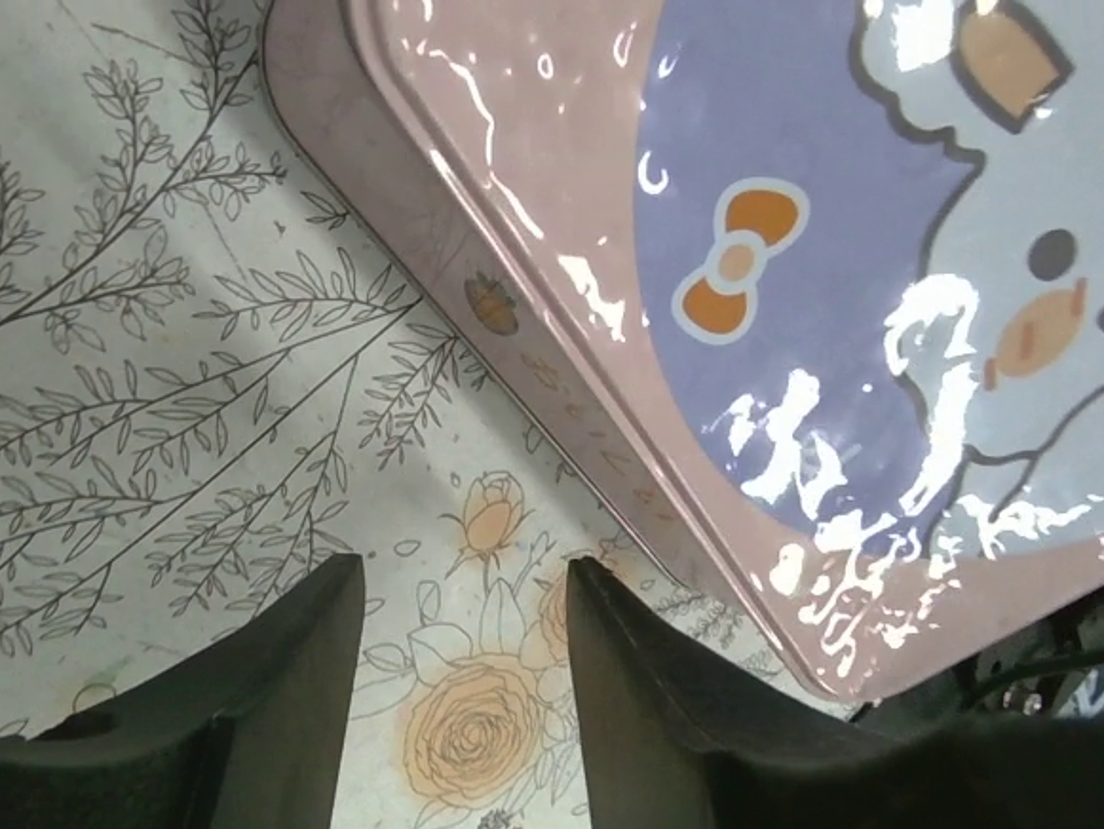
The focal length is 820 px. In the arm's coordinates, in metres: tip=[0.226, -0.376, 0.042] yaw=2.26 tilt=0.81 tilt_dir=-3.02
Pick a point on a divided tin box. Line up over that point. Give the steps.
Divided tin box: pixel (844, 246)
Spot straight below the gripper: (391, 522)
Gap right in the picture ≈ 0.040 m
Gap up in the picture ≈ 0.056 m
Picture right, in the arm's axes = (cos(yaw), sin(yaw)) = (cos(2.26), sin(2.26)) = (-0.636, 0.772)
Picture up, in the arm's axes = (-sin(yaw), cos(yaw)) = (-0.772, -0.636)
Move = gap right × picture right + gap up × picture up = 0.040 × (-0.636, 0.772) + 0.056 × (-0.772, -0.636) = (-0.069, -0.005) m
Goal = tip + move = (0.226, -0.376) + (-0.069, -0.005) = (0.157, -0.381) m
Length of the move = √((-0.069)² + (-0.005)²) = 0.069 m
Lined up before moving (within 0.02 m)? 0.069 ≥ 0.02, so no
